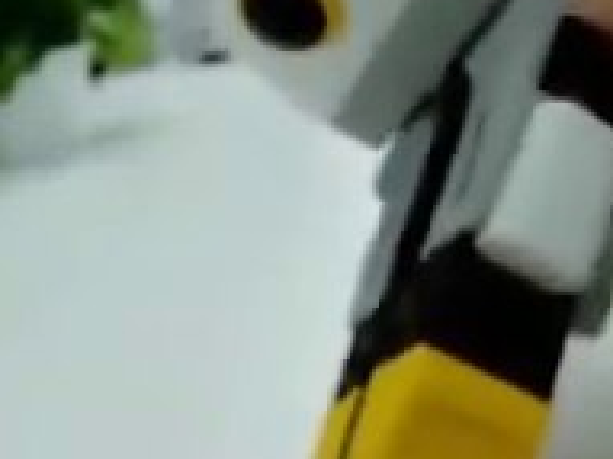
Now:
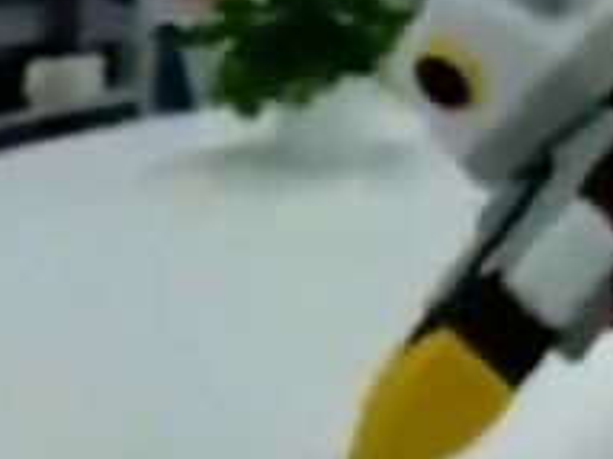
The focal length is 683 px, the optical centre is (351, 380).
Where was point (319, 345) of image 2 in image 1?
[58, 381]
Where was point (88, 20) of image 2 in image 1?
out of view
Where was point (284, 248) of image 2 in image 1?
[1, 263]
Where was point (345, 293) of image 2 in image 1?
[83, 299]
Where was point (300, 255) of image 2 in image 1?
[21, 265]
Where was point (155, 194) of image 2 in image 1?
out of view
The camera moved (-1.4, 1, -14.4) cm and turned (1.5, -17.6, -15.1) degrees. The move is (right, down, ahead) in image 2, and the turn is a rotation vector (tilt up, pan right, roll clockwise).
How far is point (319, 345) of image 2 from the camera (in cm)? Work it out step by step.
Match in image 1: (58, 381)
Lens distortion: too large to triangulate
Depth ≈ 44.8 cm
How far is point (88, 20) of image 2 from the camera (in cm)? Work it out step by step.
Match in image 1: out of view, so can't triangulate
Depth ≈ 262.1 cm
